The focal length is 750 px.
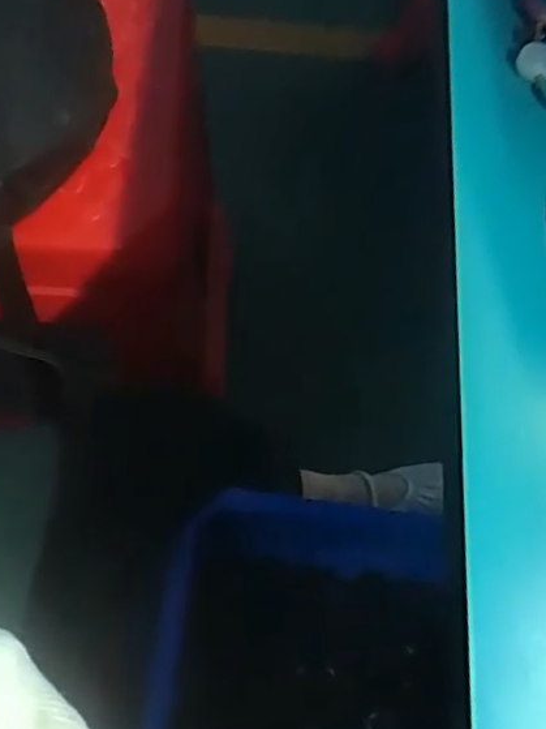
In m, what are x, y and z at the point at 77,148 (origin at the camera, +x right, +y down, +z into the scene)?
(-0.134, -0.148, 0.506)

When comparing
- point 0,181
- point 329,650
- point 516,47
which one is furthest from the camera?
point 329,650

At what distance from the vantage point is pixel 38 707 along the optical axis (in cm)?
25.0

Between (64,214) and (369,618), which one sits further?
(369,618)

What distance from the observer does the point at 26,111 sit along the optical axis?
1.541 feet

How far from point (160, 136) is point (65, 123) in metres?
0.079

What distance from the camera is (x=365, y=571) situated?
76.8 cm

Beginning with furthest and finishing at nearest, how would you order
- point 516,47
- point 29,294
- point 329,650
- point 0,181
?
point 329,650 > point 29,294 > point 0,181 > point 516,47

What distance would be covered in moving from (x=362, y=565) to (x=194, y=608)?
176 mm

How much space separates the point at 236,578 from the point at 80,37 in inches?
20.59

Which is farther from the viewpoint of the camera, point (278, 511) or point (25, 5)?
point (278, 511)

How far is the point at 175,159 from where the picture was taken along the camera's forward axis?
54.3cm

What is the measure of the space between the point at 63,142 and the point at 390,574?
1.698ft

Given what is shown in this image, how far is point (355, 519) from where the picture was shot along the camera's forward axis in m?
0.610

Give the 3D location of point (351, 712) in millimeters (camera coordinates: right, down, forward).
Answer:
(69, 313, 680)

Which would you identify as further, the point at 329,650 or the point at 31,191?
the point at 329,650

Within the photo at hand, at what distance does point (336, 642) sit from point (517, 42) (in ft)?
1.925

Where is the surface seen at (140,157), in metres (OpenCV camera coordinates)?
(-0.097, -0.151, 0.542)

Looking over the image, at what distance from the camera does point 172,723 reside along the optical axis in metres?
0.663

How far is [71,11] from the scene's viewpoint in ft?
1.696

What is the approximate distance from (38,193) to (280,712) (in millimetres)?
497

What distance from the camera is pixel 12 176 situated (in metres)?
0.476

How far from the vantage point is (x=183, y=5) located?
61.2 centimetres
